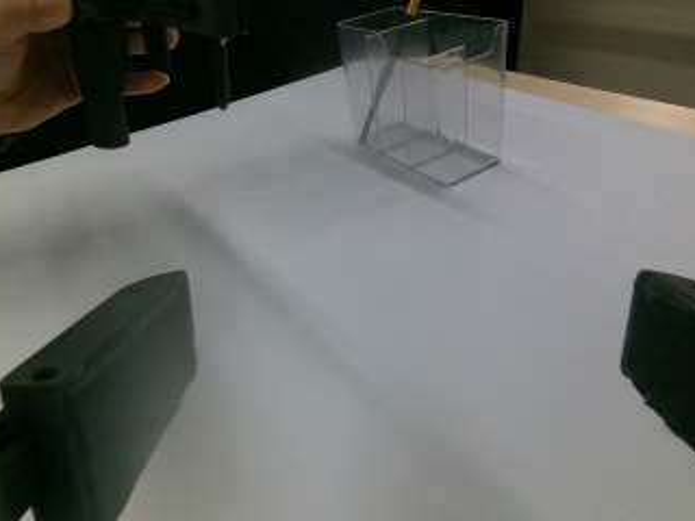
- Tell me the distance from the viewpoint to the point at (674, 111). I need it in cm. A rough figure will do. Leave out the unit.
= 43
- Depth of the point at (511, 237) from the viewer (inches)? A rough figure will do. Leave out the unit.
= 11
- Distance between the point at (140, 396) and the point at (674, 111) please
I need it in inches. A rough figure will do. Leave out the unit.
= 20
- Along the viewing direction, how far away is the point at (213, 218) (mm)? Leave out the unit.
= 359
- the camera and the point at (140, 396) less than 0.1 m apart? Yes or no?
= yes
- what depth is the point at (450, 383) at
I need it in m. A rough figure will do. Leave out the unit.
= 0.21
